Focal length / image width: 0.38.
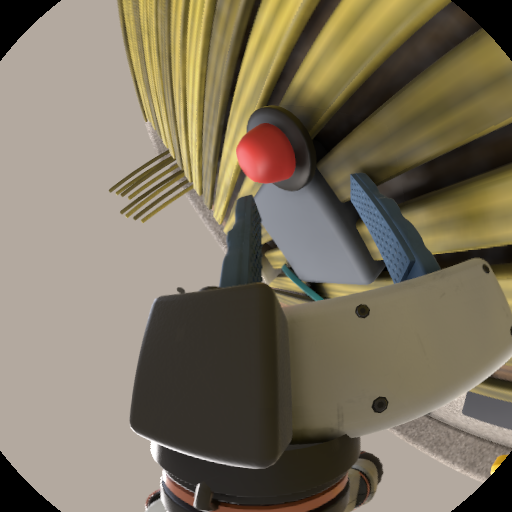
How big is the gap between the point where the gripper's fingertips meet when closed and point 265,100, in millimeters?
107

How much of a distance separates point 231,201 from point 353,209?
0.34 m

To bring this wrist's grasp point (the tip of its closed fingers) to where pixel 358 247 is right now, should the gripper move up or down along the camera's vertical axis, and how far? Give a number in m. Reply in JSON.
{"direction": "down", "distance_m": 0.028}

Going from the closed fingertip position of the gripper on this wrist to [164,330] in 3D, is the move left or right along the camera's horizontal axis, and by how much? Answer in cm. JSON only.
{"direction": "left", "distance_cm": 2.1}

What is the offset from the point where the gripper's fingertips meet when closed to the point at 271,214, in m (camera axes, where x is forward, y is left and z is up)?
(0.091, -0.017, 0.014)

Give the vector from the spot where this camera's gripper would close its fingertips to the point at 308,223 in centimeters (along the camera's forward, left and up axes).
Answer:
(4.0, -4.7, -0.5)

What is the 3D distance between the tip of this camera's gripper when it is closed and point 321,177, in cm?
5.9

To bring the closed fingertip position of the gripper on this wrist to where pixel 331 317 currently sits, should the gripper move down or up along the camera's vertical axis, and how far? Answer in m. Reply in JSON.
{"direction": "down", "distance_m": 0.052}

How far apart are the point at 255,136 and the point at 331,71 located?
6.7 centimetres

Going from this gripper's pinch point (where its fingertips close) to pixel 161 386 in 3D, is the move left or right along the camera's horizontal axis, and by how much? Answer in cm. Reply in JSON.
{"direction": "left", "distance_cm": 1.9}

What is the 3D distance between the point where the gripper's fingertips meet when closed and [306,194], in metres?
0.04

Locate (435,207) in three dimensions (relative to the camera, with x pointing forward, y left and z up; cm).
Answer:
(7.5, -10.3, 2.8)

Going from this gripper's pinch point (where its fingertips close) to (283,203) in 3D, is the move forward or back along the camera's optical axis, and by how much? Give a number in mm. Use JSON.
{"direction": "forward", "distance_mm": 54}

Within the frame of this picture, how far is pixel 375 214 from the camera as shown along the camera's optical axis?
3.42 inches

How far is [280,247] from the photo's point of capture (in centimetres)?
26.1

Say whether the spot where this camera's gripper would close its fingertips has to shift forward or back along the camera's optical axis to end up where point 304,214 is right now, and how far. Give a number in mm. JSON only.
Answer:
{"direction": "forward", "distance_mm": 36}

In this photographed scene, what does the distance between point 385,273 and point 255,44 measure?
22.7 cm

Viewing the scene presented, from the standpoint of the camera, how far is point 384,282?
5.88 inches

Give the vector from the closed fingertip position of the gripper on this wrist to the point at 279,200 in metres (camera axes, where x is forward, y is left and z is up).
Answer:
(0.057, -0.022, 0.021)

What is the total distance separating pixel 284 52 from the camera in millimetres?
82
